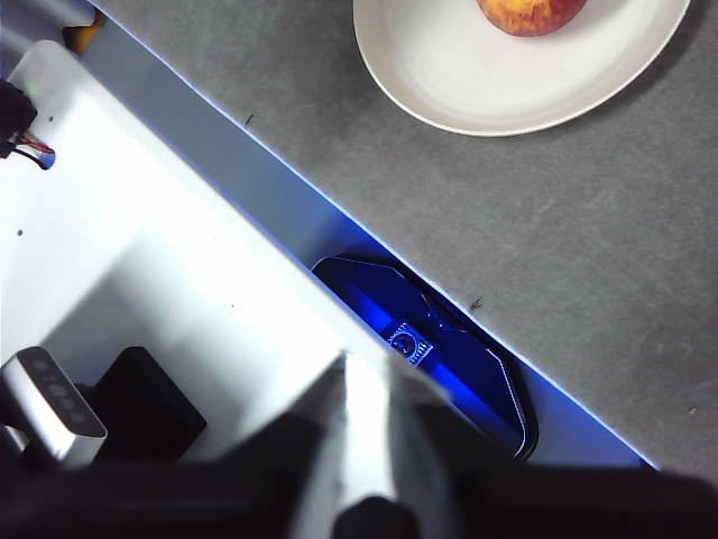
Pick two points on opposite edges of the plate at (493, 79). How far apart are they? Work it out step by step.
True size: about 16.5 cm
Opposite edges: (367, 68), (646, 68)
Size in the image = 646 - 367 = 279 px
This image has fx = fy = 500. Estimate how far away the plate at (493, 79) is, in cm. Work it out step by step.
Depth = focal length * true size / size in the image = 500 * 16.5 / 279 = 29.6 cm
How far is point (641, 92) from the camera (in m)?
0.298
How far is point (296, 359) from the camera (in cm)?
34.6
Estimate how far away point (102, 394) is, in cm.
38.2
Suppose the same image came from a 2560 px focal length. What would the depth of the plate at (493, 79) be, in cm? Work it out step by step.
Depth = focal length * true size / size in the image = 2560 * 16.5 / 279 = 151.4 cm
